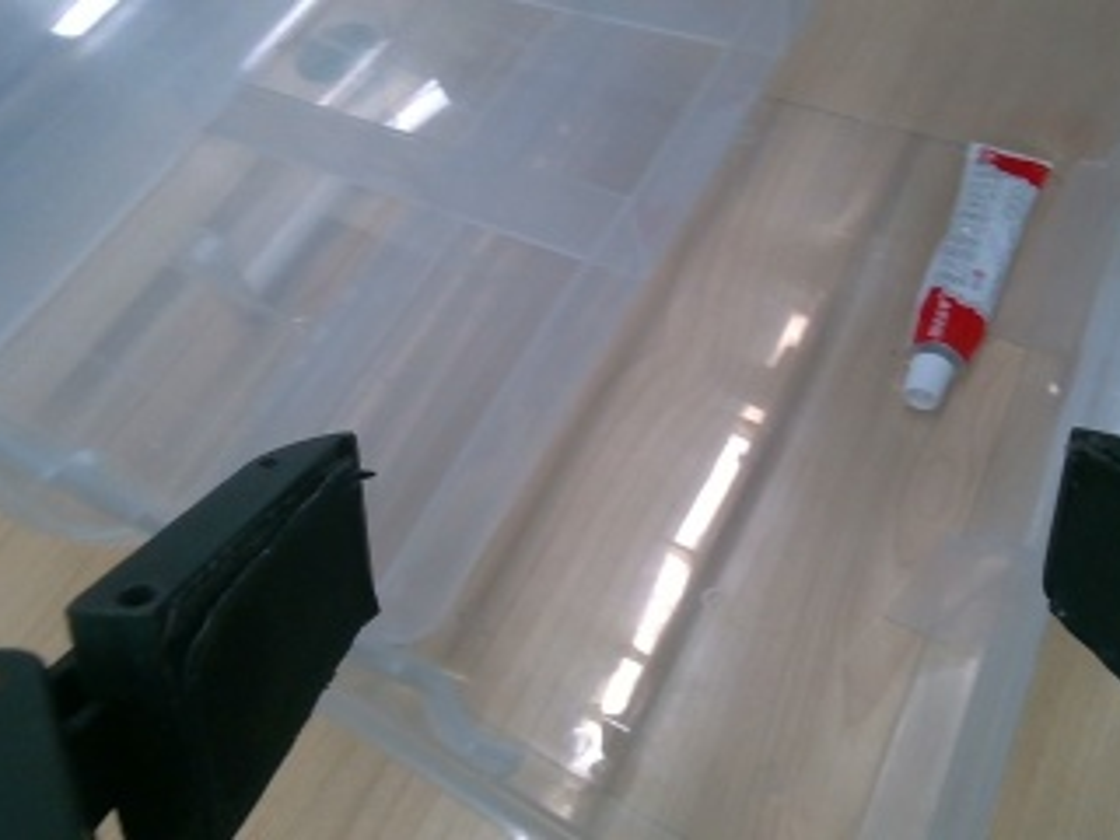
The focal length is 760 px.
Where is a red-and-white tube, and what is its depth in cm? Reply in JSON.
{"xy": [1006, 176], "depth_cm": 31.4}
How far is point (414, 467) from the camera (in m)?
0.312
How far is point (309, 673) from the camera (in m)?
0.080
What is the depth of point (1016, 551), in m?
0.262
